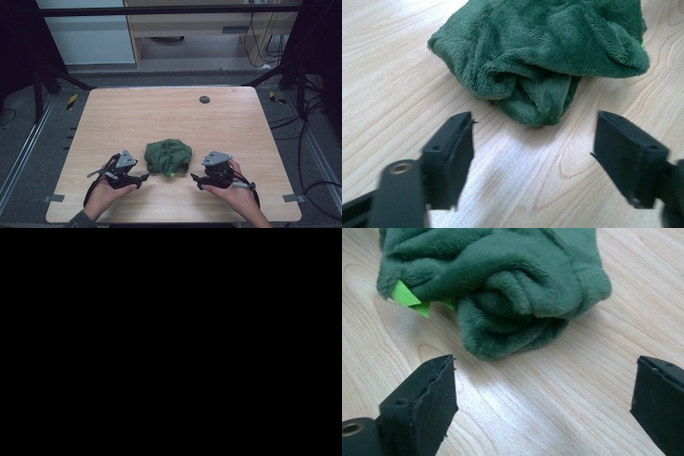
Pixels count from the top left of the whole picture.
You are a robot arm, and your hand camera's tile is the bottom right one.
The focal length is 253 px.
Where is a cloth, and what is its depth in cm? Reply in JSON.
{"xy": [491, 273], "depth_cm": 12.4}
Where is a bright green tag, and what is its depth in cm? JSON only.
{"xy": [405, 294], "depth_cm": 13.5}
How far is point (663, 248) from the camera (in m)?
0.244
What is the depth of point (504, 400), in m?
0.154
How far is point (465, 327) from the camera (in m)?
0.138
